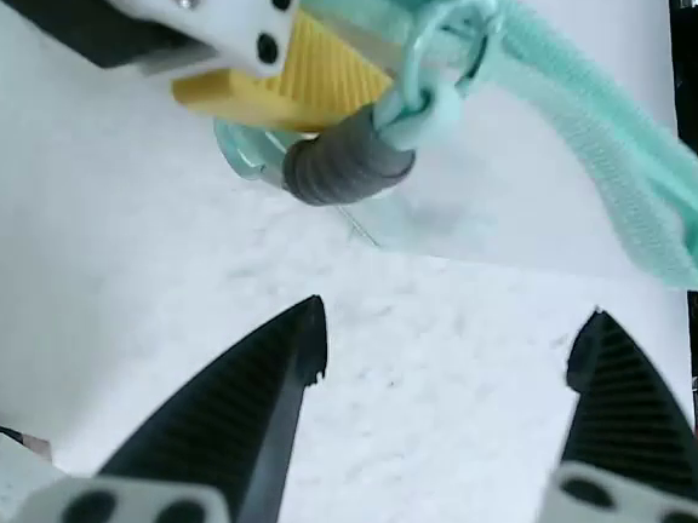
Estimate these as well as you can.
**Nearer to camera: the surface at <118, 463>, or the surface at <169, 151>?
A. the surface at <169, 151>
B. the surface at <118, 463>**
B. the surface at <118, 463>

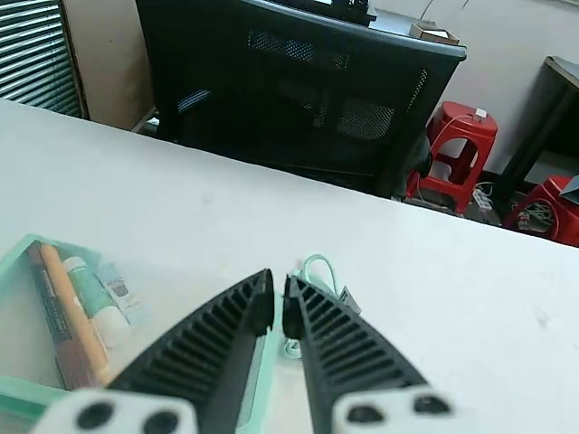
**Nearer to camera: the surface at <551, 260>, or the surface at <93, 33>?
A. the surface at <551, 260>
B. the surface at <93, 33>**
A. the surface at <551, 260>

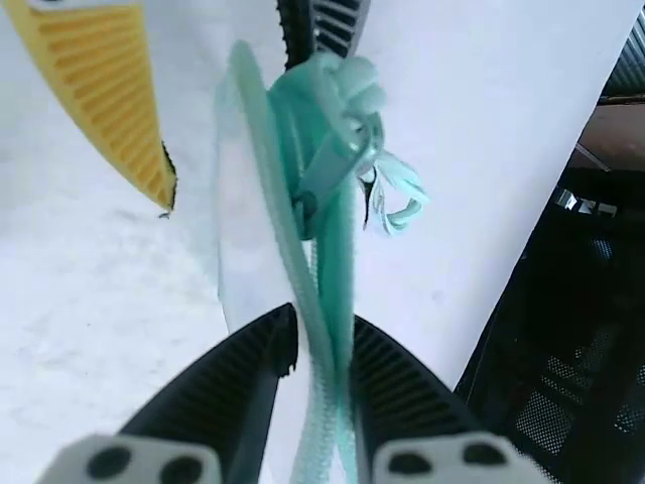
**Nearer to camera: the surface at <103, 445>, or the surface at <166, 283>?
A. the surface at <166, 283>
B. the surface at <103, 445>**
B. the surface at <103, 445>

